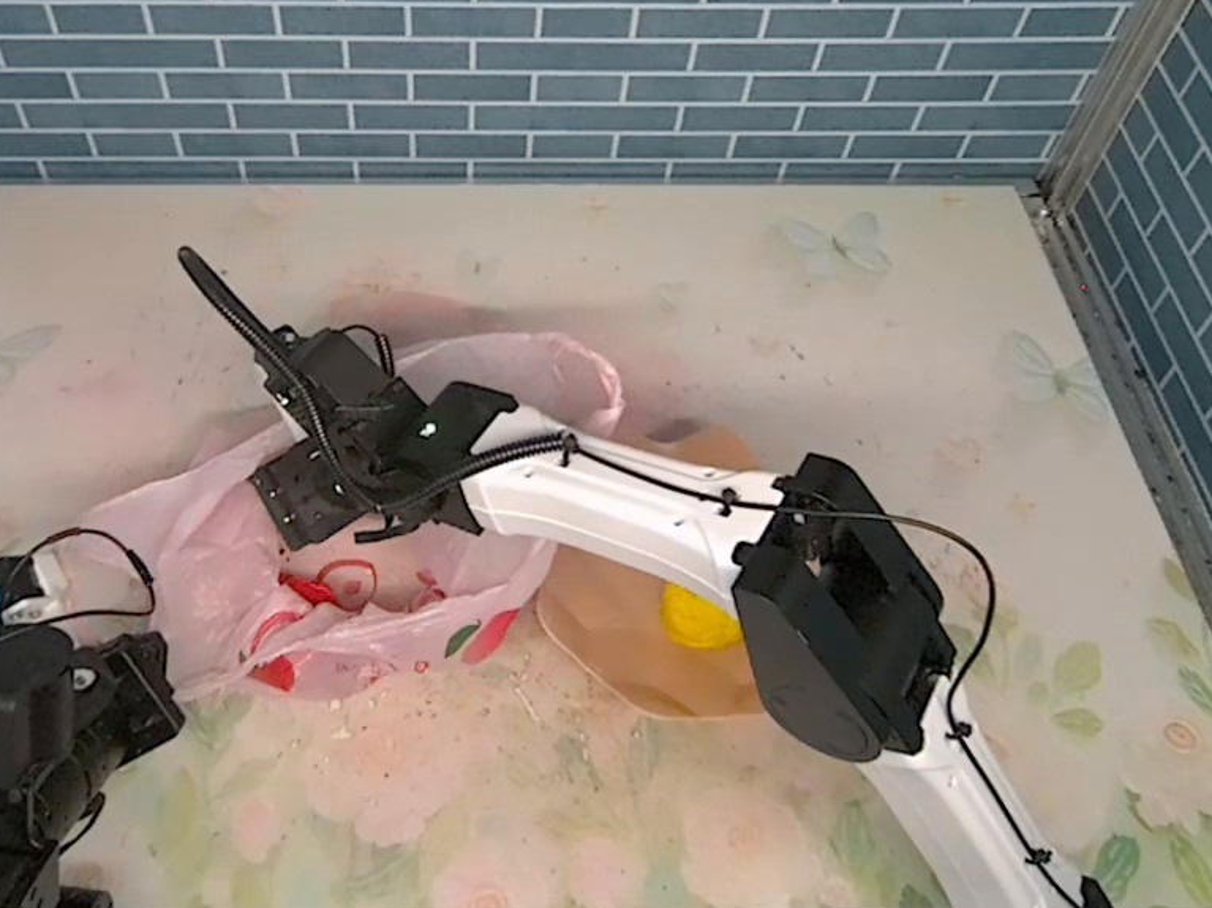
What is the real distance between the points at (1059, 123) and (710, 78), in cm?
38.4
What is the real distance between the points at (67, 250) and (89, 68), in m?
0.185
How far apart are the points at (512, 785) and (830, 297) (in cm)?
57.5
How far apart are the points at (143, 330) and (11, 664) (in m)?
0.549
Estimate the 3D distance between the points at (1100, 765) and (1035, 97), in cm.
65.1
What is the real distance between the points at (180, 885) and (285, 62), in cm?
72.6
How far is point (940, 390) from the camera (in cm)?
107.5
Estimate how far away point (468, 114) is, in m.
1.204
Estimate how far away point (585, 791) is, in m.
0.846
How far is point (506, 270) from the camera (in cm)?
116.3
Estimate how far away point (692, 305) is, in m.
1.149
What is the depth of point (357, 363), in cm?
73.1
